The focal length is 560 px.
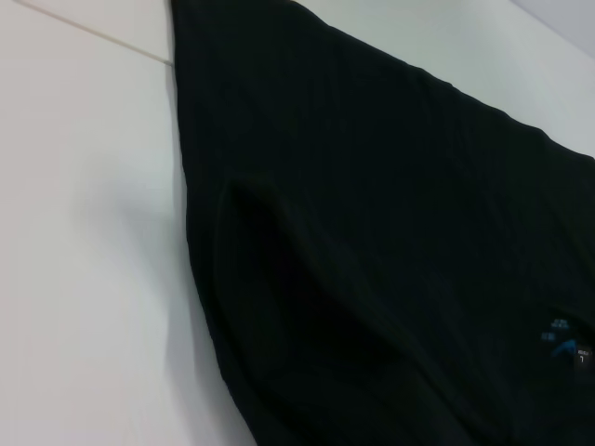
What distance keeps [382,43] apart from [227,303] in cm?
37.0

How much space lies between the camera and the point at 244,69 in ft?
1.157

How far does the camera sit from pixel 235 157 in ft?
0.991

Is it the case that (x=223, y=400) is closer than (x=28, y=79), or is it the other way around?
(x=223, y=400)

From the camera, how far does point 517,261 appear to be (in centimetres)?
41.8

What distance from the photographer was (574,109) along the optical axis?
2.560ft

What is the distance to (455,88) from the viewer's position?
1.795 feet

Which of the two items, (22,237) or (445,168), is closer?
(22,237)

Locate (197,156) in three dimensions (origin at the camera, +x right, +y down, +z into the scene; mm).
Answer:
(-48, -36, 289)

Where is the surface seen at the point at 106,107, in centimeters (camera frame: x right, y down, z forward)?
(-9.0, -5.8, 27.7)

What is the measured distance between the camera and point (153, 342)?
0.704ft

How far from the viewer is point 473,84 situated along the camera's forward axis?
608mm

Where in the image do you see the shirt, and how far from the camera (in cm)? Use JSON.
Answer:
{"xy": [372, 233], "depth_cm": 33.7}

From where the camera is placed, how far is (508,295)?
0.383 metres

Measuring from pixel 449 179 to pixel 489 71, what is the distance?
30.2 centimetres

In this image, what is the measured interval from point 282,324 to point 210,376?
41 millimetres

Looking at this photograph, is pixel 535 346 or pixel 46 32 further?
pixel 535 346

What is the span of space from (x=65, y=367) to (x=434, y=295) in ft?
0.713
